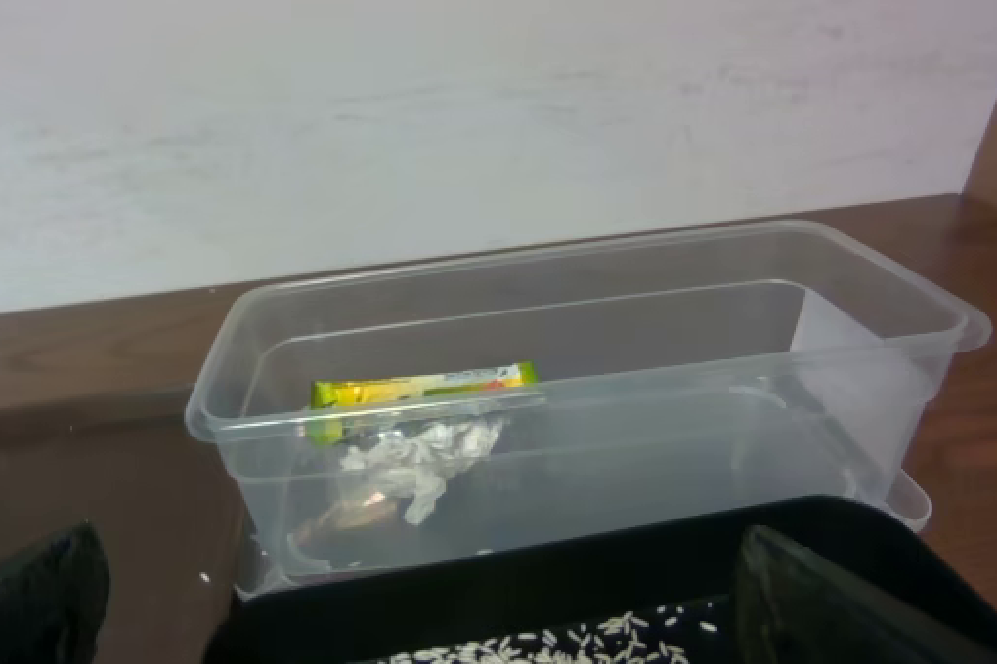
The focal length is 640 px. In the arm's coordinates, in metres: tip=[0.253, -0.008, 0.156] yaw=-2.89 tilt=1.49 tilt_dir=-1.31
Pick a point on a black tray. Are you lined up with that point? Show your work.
Black tray: at (309, 627)
Where the gripper would land if lowered vertically: below the image
Error right in the image ≈ -0.063 m
Error up in the image ≈ 0.100 m
Image right, in the arm's axes = (cos(yaw), sin(yaw)) = (cos(-2.89), sin(-2.89)) = (-0.969, -0.249)
Image up, in the arm's axes = (-sin(yaw), cos(yaw)) = (0.249, -0.969)
Move = error right × image right + error up × image up = -0.063 × (-0.969, -0.249) + 0.100 × (0.249, -0.969) = (0.086, -0.081) m
Target = tip + move = (0.253, -0.008) + (0.086, -0.081) = (0.339, -0.089) m
Length of the move = √(0.086² + (-0.081)²) = 0.118 m
Lined up (within 0.02 m)? 0.118 ≥ 0.02, so no
